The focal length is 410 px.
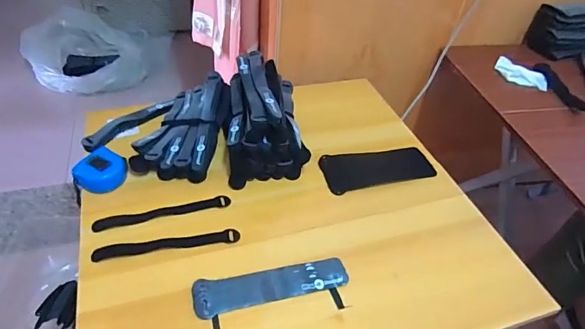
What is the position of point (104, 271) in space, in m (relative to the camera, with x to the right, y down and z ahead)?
(-0.244, 0.138, 0.529)

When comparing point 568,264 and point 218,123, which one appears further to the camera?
point 568,264

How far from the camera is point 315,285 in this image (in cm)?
54.1

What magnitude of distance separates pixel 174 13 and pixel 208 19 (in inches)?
40.16

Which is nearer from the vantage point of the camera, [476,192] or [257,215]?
[257,215]

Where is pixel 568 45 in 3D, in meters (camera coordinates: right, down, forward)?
(0.654, -0.282, 0.969)

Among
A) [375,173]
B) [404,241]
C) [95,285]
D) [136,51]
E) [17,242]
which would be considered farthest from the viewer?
[136,51]

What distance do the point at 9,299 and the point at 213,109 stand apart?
30.28 inches

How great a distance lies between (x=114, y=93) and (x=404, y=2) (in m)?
1.22

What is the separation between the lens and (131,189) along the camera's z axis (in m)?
0.64

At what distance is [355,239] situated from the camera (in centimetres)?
59.6

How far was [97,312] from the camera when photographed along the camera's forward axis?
0.48m

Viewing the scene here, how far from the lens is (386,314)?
0.52m

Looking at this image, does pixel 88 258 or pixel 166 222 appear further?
pixel 166 222

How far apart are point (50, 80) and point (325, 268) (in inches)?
60.21

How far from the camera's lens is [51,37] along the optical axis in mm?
1795

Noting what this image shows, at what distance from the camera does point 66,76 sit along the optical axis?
5.164ft

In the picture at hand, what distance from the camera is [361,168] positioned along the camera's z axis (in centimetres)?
70.9

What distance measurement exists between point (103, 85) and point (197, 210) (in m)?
1.20

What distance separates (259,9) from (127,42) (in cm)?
124.9

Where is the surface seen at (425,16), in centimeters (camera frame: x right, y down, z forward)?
(31.6, -35.1, 97.1)

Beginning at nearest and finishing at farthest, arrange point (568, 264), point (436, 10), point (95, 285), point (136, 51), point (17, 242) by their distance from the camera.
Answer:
point (95, 285), point (568, 264), point (436, 10), point (17, 242), point (136, 51)

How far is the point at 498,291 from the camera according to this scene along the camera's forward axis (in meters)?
0.52
